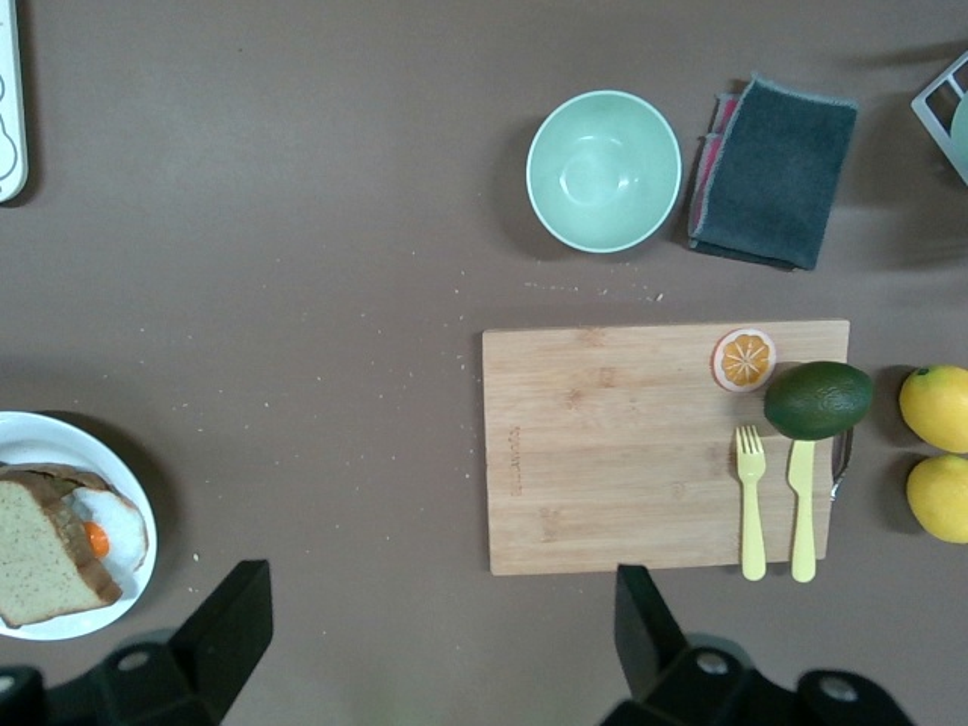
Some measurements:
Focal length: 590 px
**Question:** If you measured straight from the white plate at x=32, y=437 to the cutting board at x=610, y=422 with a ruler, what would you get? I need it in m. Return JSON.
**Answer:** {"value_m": 0.518}

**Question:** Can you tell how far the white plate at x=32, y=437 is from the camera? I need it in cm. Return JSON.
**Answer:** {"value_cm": 51.8}

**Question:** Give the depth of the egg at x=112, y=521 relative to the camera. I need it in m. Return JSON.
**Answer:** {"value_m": 0.522}

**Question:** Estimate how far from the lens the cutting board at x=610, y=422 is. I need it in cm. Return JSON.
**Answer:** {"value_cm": 53.0}

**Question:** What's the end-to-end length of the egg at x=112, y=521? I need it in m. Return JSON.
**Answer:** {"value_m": 0.083}

